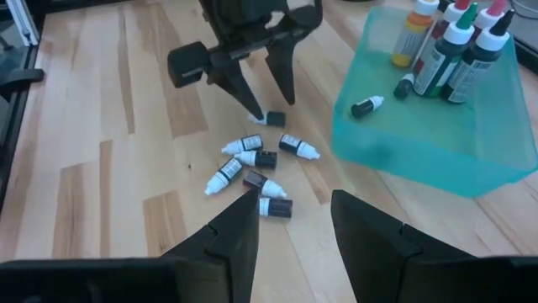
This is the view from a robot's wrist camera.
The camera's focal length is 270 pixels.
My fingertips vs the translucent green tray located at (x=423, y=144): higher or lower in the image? lower
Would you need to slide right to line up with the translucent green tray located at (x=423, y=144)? yes
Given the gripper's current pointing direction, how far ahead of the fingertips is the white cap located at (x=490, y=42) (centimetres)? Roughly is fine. 23cm
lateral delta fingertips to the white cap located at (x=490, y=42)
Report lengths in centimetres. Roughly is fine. right: 24cm
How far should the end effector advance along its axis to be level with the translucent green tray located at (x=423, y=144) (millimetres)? 142mm
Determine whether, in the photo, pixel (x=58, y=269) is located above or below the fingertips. below
